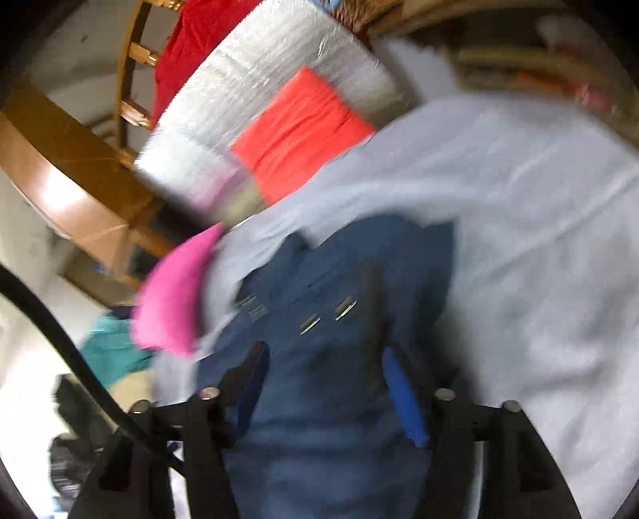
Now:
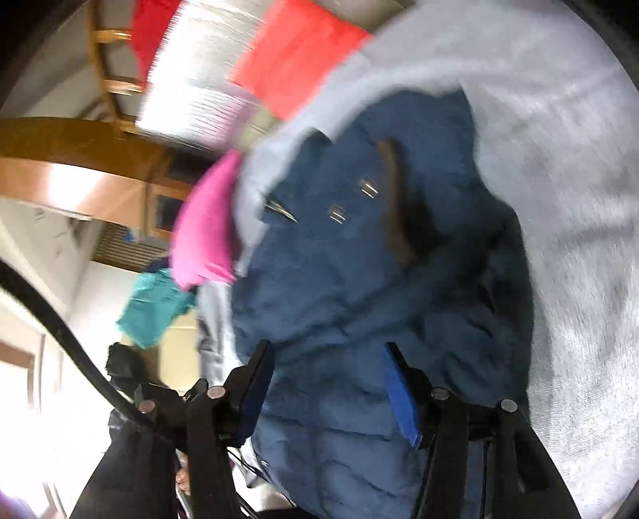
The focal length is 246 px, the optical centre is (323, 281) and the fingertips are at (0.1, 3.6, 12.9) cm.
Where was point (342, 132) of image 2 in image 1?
[324, 240]
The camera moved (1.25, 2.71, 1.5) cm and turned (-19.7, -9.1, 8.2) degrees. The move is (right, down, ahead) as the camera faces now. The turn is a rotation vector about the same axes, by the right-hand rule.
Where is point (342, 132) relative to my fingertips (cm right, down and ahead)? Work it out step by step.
Same point in image 1: (324, 240)
Lens distortion: too large to triangulate
Depth ≈ 26.6 cm
Right of the camera ≈ 2.3 cm
Down from the camera ≈ -18.5 cm
From the fingertips = (right, down, depth) - fingertips = (2.3, -18.5, 26.6) - (0.1, 3.6, 12.9) = (2.2, -22.1, 13.7) cm
Would closing now pinch that exact spot? no
